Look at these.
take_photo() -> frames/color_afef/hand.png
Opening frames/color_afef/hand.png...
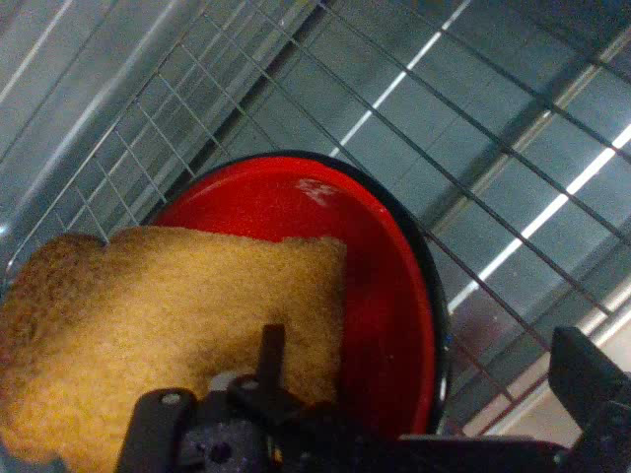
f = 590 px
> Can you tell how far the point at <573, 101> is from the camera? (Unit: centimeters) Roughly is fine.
~28 centimetres
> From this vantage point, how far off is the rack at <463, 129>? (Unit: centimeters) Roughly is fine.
~31 centimetres
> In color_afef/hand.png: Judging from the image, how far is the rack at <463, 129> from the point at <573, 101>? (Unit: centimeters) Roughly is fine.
~5 centimetres
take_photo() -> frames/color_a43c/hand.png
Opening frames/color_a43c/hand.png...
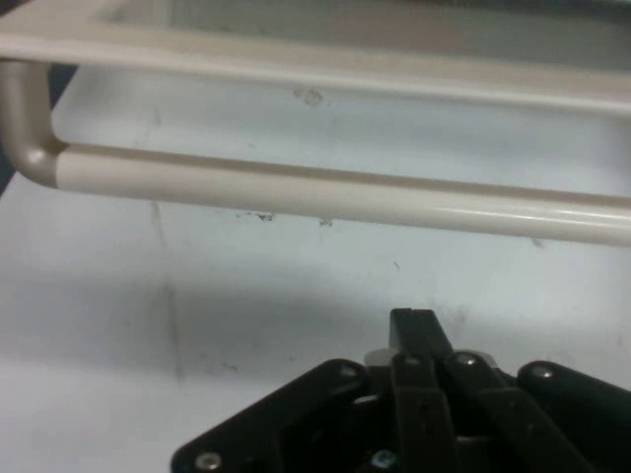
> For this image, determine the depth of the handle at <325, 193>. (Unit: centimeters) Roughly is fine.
~22 centimetres
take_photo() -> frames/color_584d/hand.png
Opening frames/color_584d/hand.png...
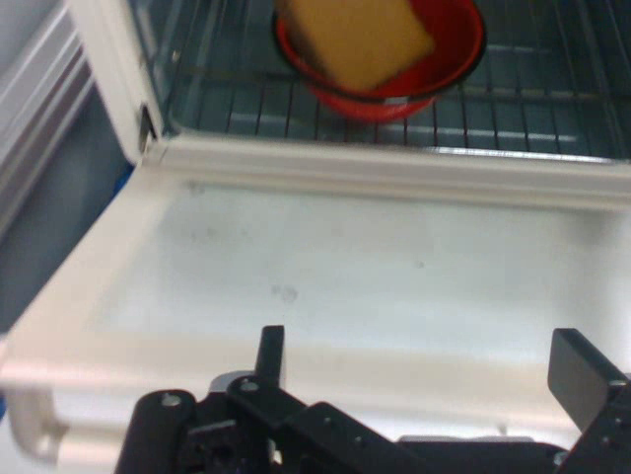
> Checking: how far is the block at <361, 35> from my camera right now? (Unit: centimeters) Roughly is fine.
~44 centimetres
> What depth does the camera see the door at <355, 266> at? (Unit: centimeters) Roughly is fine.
~47 centimetres
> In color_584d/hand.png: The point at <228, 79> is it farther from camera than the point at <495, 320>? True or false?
true
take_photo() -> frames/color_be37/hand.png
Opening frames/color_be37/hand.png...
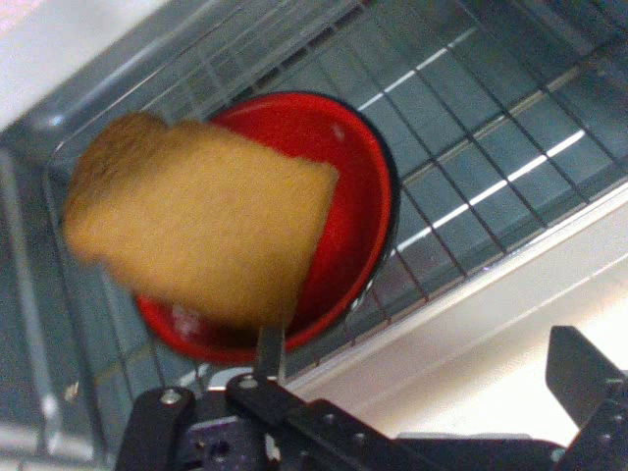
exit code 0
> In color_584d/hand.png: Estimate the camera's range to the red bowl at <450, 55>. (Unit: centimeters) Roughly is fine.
~45 centimetres
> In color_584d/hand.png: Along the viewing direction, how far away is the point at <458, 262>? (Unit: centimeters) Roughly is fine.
~47 centimetres
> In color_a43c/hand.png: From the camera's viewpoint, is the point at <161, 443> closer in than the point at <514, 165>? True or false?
true
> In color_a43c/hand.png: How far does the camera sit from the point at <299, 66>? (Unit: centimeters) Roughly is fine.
~21 centimetres
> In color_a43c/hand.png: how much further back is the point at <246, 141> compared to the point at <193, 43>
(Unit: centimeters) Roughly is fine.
~17 centimetres
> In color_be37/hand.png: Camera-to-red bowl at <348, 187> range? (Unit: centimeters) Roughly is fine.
~33 centimetres
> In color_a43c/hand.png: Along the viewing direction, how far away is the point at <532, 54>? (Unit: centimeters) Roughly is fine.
~42 centimetres
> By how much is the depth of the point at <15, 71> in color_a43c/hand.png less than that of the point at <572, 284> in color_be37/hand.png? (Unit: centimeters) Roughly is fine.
11 centimetres
